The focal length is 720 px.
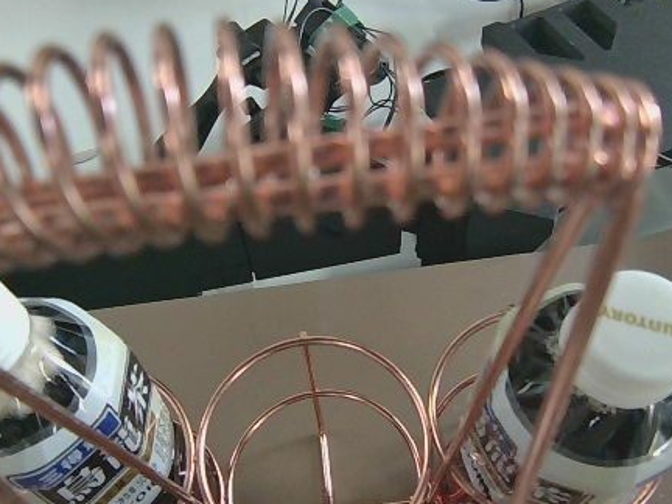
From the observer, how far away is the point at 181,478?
0.924 ft

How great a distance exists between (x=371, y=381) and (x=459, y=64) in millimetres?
332

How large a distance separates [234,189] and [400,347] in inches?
13.45

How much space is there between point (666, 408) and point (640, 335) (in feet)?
0.12

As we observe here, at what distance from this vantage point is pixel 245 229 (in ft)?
1.50

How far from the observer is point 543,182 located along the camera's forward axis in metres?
0.08

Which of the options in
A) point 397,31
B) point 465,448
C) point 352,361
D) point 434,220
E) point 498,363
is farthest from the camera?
point 397,31

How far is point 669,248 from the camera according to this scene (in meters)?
0.43

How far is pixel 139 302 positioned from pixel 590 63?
0.34 meters

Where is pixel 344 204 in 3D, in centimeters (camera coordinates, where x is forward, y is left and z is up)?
(7.5, -0.1, 0.5)

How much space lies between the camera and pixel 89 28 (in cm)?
72.6

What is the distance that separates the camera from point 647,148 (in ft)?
0.25

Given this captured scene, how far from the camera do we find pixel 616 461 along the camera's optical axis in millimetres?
195

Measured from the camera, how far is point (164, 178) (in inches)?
2.90

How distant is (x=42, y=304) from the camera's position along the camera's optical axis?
22.5 centimetres

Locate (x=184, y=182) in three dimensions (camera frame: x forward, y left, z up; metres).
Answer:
(0.073, 0.015, 0.007)

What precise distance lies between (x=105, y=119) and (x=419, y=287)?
359 millimetres

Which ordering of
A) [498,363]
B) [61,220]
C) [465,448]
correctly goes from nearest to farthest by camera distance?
1. [61,220]
2. [498,363]
3. [465,448]

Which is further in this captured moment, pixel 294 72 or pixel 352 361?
pixel 352 361

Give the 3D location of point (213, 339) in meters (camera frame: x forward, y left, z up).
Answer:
(0.414, 0.070, -0.050)

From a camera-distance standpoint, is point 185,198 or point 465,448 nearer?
point 185,198

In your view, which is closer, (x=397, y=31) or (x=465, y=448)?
(x=465, y=448)

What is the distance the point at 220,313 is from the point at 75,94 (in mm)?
351
